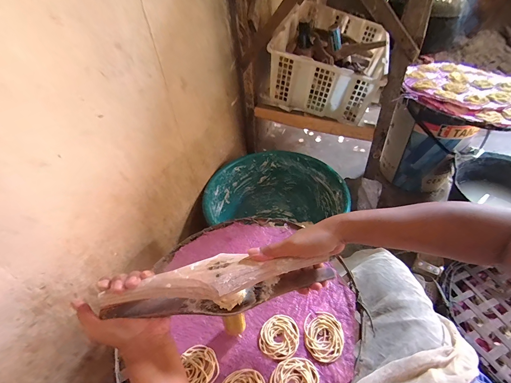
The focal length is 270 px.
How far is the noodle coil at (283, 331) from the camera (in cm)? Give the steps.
Edges: (279, 314), (279, 361)
True size ≈ 7.8 cm
Apparent size = 361 - 314 = 47 px
Depth = focal length × true size / apparent size = 270 × 7.8 / 47 = 44.8 cm
